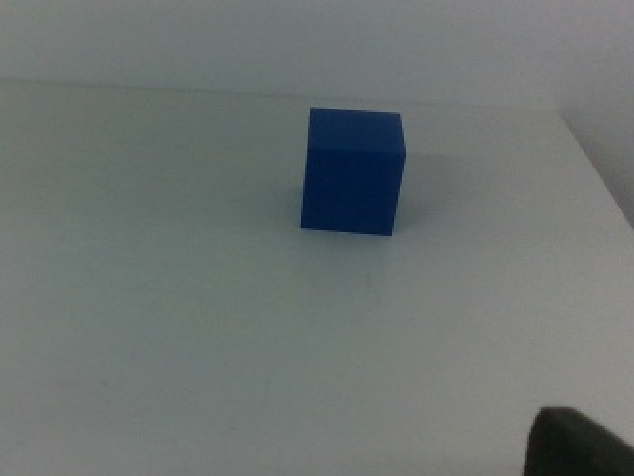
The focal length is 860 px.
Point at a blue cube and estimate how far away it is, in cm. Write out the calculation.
Location: (351, 172)
Edge pixels: (348, 233), (359, 111)
Size in pixels = sqrt((359 - 348)^2 + (233 - 111)^2) = 122 px
Physical size: about 6.7 cm
Depth = focal length * physical size / size in pixels = 860 * 6.7 / 122 = 47.2 cm
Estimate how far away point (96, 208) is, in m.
0.492
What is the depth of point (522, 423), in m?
0.354
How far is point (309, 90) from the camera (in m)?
0.643
